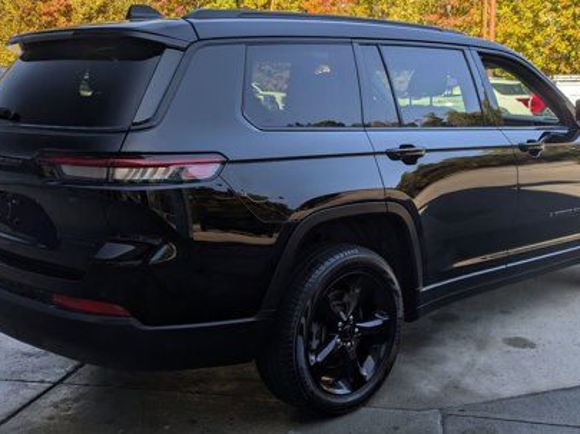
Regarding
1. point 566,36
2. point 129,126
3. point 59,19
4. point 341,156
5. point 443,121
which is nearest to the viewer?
point 129,126

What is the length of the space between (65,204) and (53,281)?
1.08ft

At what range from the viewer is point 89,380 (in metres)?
3.95

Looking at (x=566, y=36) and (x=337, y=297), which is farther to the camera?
(x=566, y=36)

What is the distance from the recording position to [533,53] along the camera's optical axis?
29184mm

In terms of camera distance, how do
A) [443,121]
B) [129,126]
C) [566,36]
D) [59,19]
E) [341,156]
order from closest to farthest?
[129,126] → [341,156] → [443,121] → [566,36] → [59,19]

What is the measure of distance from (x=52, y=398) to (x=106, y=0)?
109 feet

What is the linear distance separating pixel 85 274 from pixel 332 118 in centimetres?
132

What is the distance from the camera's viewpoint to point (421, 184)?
3663 millimetres

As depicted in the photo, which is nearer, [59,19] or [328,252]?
[328,252]

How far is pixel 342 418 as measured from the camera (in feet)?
11.4

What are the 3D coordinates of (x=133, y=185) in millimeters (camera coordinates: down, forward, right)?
(-117, 2756, -577)

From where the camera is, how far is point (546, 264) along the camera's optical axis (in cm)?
464

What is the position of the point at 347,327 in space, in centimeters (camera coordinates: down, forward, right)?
(53, 351, 28)

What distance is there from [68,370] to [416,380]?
1889mm

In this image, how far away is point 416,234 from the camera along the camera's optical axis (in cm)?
368

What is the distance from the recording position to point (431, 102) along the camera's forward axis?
3956 millimetres

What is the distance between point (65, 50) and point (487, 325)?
10.1ft

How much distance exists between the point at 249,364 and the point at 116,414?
91 centimetres

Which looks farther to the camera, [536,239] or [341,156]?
[536,239]

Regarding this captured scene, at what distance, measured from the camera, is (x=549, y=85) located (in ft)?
15.5

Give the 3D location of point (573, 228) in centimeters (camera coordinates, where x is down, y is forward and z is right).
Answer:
(8, 482, 190)

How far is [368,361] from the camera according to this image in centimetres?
362
